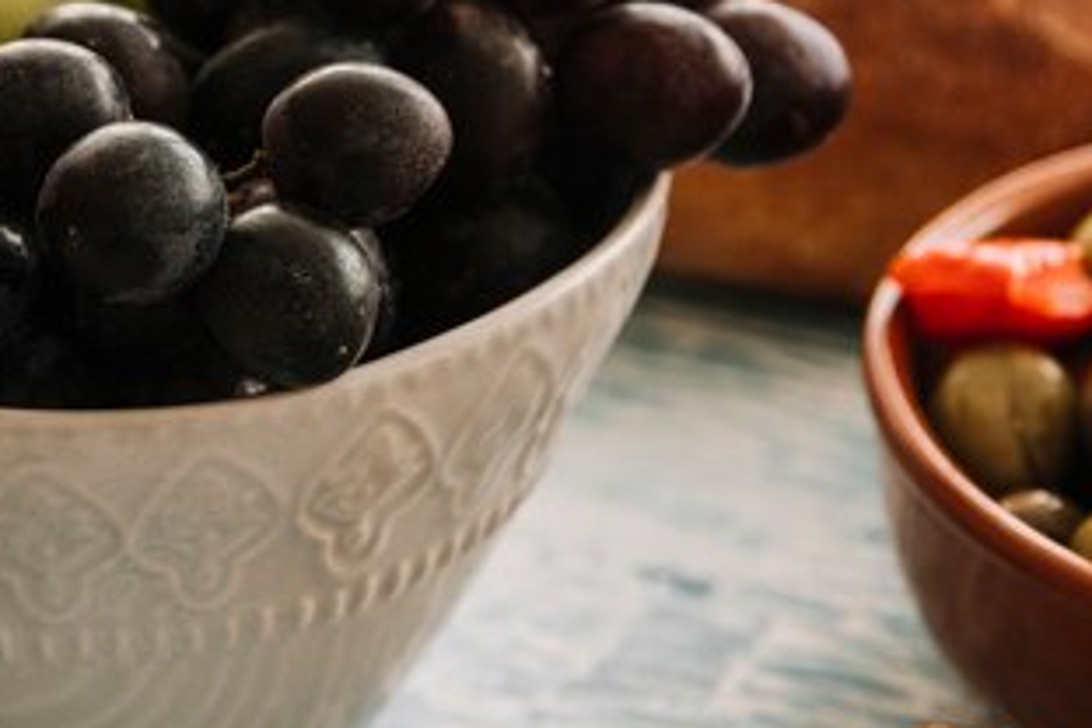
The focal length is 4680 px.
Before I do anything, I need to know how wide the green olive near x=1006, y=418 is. 0.018 m
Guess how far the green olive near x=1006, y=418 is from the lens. 0.598 m
